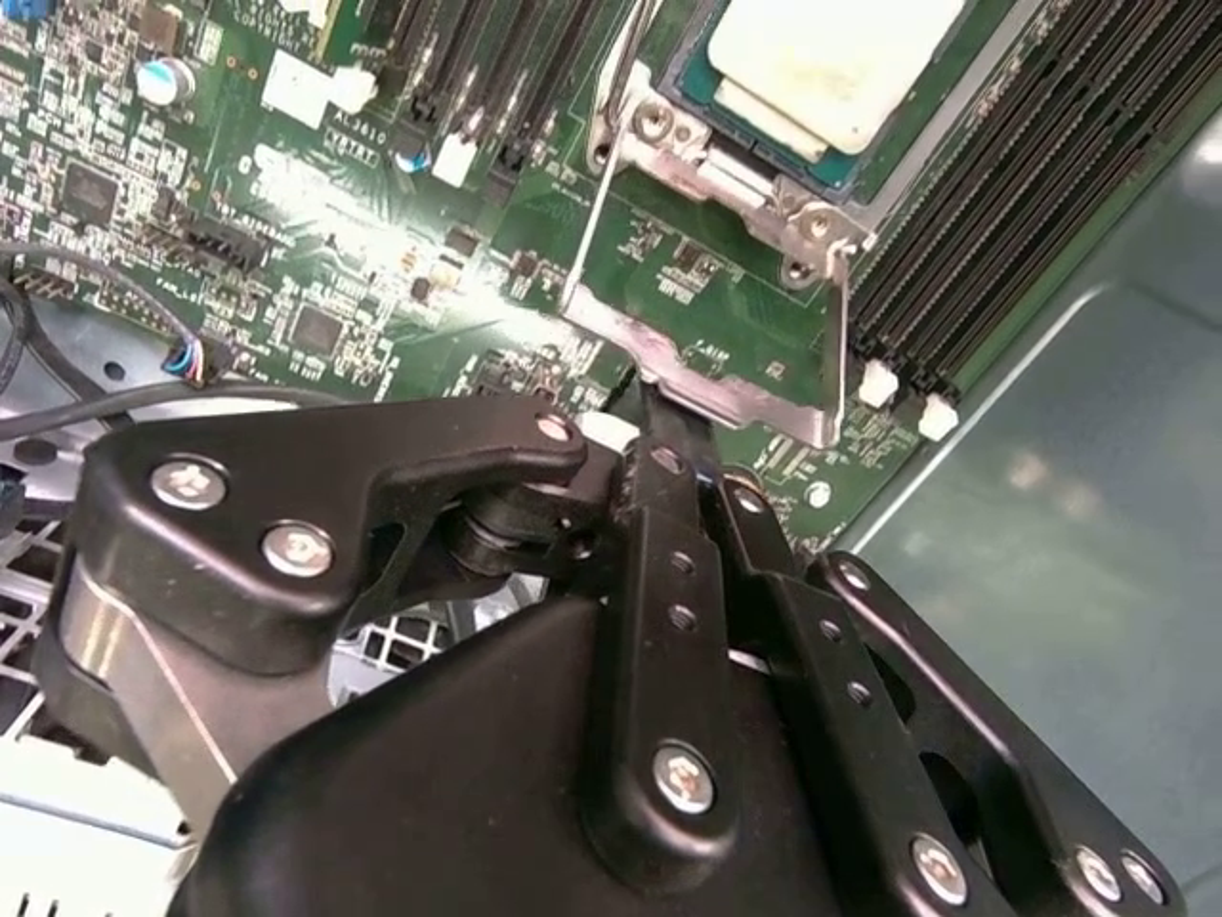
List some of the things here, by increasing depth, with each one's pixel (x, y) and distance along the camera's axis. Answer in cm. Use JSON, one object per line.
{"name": "white plastic connector", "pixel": [352, 88], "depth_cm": 14.8}
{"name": "white plastic connector", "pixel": [453, 163], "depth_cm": 15.8}
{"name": "black memory slot", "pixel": [506, 75], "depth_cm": 16.4}
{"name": "black memory slot", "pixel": [1192, 71], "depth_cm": 16.9}
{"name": "black memory slot", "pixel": [533, 117], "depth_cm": 16.9}
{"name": "black memory slot", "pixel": [1037, 161], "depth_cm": 17.6}
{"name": "black square chip", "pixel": [88, 195], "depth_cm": 17.6}
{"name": "black cable", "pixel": [29, 425], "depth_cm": 18.4}
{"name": "black cable", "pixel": [105, 272], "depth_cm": 18.5}
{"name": "white plastic connector", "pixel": [879, 383], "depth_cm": 18.8}
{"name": "green circuit board", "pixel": [379, 281], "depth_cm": 19.0}
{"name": "black memory slot", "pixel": [881, 289], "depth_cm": 19.0}
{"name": "black cable", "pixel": [52, 358], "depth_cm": 19.2}
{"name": "white plastic connector", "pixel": [938, 419], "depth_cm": 19.4}
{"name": "black square chip", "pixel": [314, 331], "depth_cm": 19.6}
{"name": "black cable", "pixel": [41, 511], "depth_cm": 20.6}

